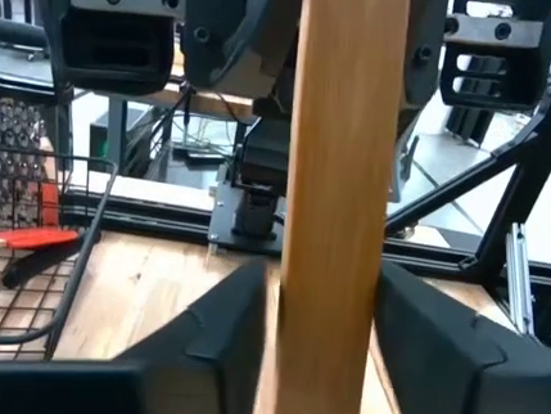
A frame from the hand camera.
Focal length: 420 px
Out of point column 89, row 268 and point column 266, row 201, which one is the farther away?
point column 266, row 201

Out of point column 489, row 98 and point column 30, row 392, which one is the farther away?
point column 489, row 98

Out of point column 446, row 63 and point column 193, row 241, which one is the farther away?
point column 193, row 241

